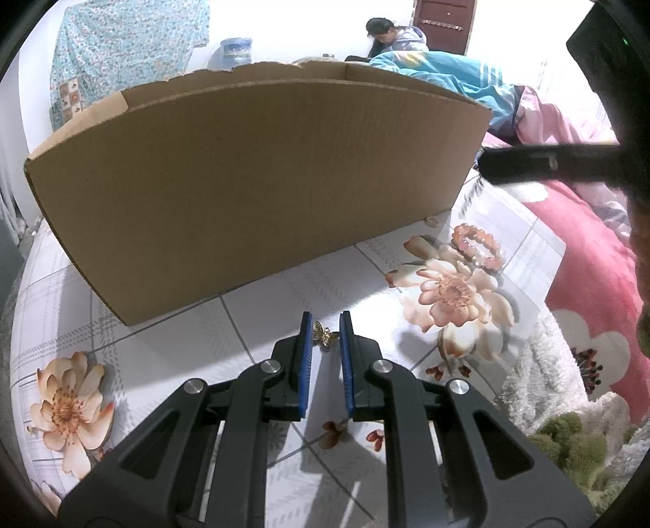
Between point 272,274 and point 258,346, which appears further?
point 272,274

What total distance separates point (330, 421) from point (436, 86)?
0.28 metres

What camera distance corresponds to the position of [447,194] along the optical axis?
204mm

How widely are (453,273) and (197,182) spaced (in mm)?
177

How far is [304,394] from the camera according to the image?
7.2 cm

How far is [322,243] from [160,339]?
0.381 ft

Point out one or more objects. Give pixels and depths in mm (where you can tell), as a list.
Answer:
- cardboard box (252, 182): 99 mm
- pink bead bracelet (476, 245)
- small gold butterfly charm (325, 334): 130 mm
- person (392, 34)
- floral tablecloth (170, 337): 116 mm

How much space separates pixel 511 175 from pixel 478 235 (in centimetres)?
12.8

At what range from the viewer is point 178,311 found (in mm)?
127

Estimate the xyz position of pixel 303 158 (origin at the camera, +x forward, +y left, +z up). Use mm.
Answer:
(102, 10, 44)

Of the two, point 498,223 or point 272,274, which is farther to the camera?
point 498,223

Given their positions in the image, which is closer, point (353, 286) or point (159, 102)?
point (159, 102)

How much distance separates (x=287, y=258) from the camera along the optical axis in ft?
0.49

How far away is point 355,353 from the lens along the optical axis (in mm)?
89

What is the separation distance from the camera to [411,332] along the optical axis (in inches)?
5.38

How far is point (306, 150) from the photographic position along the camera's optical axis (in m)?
0.10

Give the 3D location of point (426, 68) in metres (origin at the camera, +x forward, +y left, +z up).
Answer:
(0.609, -0.337, 0.645)

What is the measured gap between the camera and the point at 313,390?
0.358 feet
